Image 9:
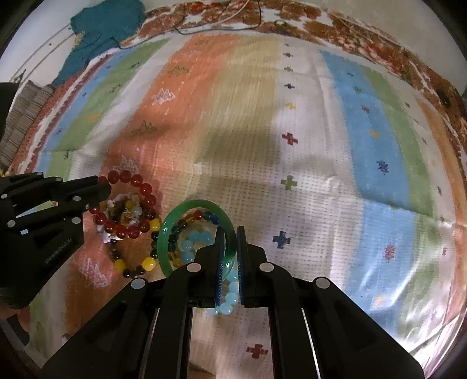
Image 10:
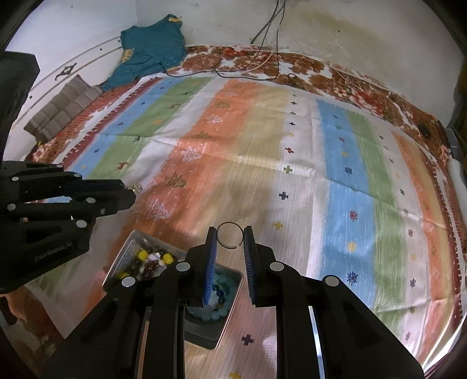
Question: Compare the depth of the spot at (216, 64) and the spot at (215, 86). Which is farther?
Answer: the spot at (216, 64)

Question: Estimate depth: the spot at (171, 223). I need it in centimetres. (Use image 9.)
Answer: about 13.9 cm

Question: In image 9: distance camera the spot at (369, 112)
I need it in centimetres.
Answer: about 21.6 cm

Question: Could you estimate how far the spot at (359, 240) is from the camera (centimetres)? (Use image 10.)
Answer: about 24.5 cm

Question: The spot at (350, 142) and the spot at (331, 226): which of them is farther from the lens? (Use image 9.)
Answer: the spot at (350, 142)

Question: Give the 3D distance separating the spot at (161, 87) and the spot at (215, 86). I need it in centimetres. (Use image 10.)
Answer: about 20.8 cm

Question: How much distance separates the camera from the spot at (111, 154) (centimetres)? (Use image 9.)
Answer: about 19.6 cm

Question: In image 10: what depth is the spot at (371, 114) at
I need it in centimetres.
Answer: about 50.8 cm

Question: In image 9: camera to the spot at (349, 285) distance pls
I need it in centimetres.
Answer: about 13.3 cm

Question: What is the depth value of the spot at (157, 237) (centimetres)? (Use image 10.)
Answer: about 24.9 cm

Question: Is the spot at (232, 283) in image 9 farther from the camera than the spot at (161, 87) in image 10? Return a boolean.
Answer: false

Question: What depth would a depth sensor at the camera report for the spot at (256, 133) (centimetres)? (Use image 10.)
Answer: about 38.8 cm

